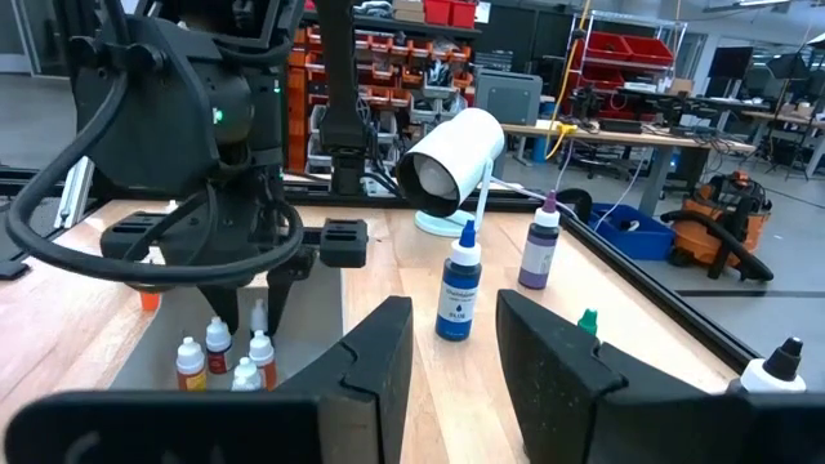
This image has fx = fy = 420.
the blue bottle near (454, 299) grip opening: 3 cm
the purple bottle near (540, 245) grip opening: 3 cm
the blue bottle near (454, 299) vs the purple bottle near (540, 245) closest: The blue bottle
